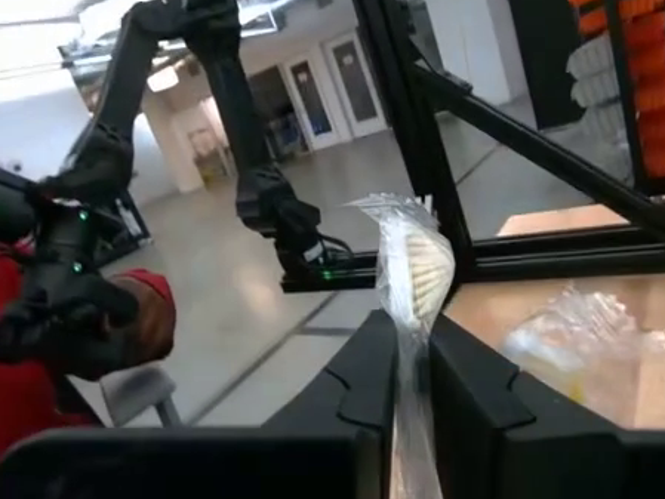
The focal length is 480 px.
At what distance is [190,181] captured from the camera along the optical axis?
4971mm

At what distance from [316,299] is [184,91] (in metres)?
2.98

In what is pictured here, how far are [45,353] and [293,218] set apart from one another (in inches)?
12.11

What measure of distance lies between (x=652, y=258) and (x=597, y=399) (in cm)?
16.9

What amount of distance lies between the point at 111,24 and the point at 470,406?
5820 mm

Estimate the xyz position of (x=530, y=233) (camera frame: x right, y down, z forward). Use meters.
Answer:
(0.220, -0.018, 0.520)

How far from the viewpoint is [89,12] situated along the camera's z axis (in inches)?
191.07

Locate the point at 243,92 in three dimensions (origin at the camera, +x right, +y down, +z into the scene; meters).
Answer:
(-0.110, -0.195, 0.601)

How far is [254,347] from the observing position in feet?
8.26

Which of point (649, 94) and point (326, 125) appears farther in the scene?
point (326, 125)

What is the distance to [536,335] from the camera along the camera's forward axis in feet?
1.25

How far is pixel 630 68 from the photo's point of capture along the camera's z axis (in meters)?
1.95

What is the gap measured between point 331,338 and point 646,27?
1.88 m

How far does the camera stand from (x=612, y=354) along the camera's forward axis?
33.3cm

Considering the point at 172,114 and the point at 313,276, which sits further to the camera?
the point at 172,114

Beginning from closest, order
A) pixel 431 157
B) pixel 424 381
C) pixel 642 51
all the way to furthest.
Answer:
1. pixel 424 381
2. pixel 431 157
3. pixel 642 51

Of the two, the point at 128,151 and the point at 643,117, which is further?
the point at 643,117

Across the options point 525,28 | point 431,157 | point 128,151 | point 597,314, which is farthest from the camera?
point 525,28

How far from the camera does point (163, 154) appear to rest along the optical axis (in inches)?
191.97

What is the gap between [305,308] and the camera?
2756 millimetres

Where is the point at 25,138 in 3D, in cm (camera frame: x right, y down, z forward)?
(-296.6, -107.7, 476.1)

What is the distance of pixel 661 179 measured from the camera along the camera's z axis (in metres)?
2.03

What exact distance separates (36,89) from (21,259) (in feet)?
17.32
